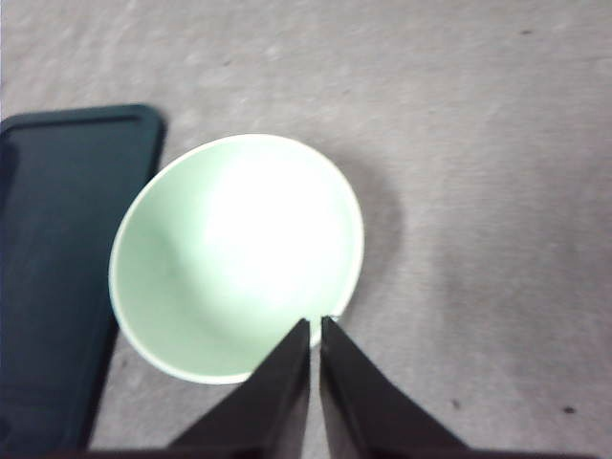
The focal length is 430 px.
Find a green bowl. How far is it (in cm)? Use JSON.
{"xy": [239, 244], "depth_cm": 28.9}
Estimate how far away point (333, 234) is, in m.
0.27
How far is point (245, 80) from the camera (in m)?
0.34
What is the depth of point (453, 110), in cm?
29.4
